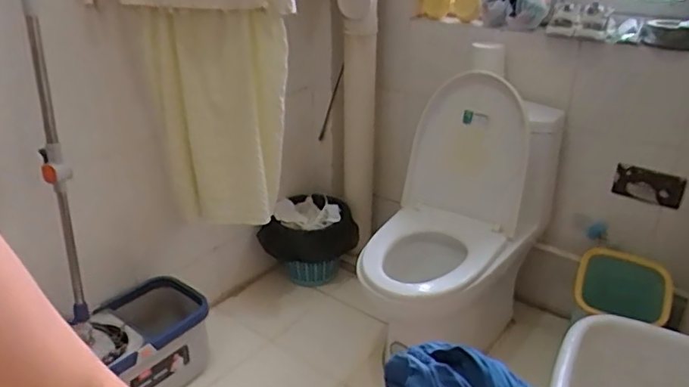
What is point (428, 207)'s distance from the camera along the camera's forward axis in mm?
1708

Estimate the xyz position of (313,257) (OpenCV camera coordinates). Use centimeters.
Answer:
(-11.6, 23.6, 200.1)

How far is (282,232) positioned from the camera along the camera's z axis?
2.001 m

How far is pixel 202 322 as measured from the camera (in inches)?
63.62

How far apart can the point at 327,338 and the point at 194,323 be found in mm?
434

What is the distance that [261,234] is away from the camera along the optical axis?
2031 mm

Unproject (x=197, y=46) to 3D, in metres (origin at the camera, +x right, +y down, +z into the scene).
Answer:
(-0.399, -0.399, 1.470)

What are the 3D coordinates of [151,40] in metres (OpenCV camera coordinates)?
(-0.511, -0.407, 1.440)

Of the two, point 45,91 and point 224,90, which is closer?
point 45,91

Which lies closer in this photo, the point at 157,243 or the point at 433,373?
the point at 433,373

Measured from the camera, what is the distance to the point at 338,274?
223.5cm

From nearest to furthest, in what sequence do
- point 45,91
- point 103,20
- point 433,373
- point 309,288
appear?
1. point 433,373
2. point 45,91
3. point 103,20
4. point 309,288

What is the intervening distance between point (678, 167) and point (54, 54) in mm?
1709

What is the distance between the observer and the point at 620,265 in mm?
1567

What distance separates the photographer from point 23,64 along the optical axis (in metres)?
1.200

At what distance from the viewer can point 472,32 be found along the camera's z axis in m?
1.751

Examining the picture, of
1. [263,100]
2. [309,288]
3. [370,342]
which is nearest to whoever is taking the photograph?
[263,100]

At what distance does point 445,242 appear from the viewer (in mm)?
1619

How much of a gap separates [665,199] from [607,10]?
1.882ft

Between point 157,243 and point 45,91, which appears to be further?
point 157,243

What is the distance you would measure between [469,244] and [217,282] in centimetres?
92.6

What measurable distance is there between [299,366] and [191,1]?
1123 mm

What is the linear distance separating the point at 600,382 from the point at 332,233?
1.051 m
